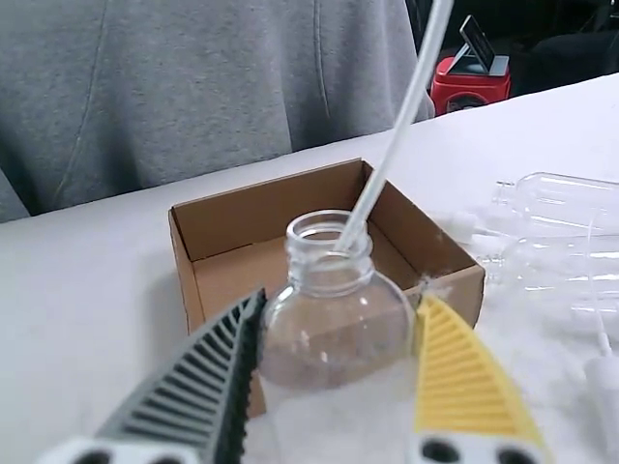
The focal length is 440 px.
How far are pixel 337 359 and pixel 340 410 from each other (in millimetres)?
15

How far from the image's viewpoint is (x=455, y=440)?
0.073 metres

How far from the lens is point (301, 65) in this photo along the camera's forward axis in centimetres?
46.3

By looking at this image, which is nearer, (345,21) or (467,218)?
(467,218)

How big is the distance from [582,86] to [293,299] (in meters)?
0.575

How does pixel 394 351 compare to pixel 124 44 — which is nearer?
pixel 394 351

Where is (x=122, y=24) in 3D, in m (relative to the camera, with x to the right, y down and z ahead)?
(-0.155, -0.171, 0.363)

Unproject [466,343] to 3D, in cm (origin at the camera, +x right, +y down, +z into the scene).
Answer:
(3.6, 2.6, 10.2)

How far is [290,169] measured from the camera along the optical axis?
0.442 metres

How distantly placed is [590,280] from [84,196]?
0.442 meters

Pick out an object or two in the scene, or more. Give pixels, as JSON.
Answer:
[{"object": "cardboard box", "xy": [184, 243]}, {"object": "dip tube", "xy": [397, 126]}]

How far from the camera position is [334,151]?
1.547 ft

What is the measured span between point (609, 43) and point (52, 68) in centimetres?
122.4

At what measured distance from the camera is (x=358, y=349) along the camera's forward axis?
107 millimetres

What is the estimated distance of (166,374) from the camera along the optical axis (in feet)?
0.299

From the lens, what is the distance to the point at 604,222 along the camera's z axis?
34.4 cm

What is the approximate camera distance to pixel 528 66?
1.251 m

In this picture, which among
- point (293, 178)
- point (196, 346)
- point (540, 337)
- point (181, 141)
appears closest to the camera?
point (196, 346)
